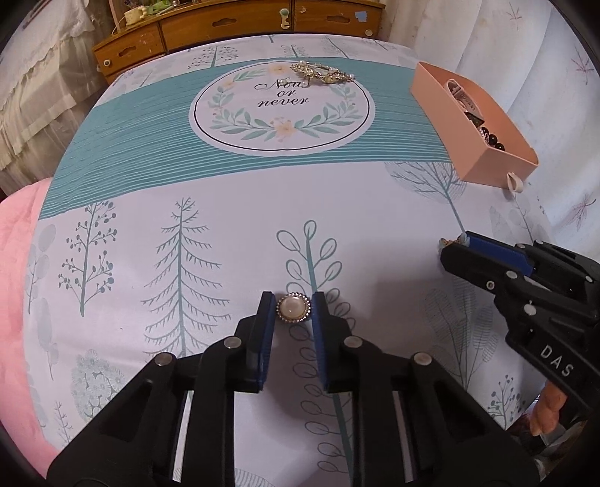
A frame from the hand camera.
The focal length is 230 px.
> Is point column 311, row 432 less than 200 millimetres from the camera?
yes
> Is the round brooch near column 293, row 307 more in the foreground than the printed sheet near column 225, row 232?
yes
> What's the distance to point column 240, row 209 from the camera position, in mm? Answer in a sentence.
The camera is separated from point column 240, row 209 by 155 millimetres.
> Distance from camera to point column 355, row 111: does it exceed 90 millimetres?
yes
> Please report the distance between the lens and point column 296, row 40. [mm] Answer in a sentence.
The distance from the camera to point column 296, row 40 is 311 millimetres.
> What's the camera depth reading for point column 103, row 278, in mm? Tell me briefly.
Point column 103, row 278 is at a depth of 130 millimetres.
> i need the depth for point column 152, row 339
[mm] Answer in a sentence.
Judging by eye, point column 152, row 339 is 116 millimetres from the camera.
> Calculate the distance from the round brooch near column 293, row 307 to the printed sheet near column 225, row 232. [mm] Answer in a sentence.
In the real scene, the round brooch near column 293, row 307 and the printed sheet near column 225, row 232 are separated by 66 millimetres, point to point.
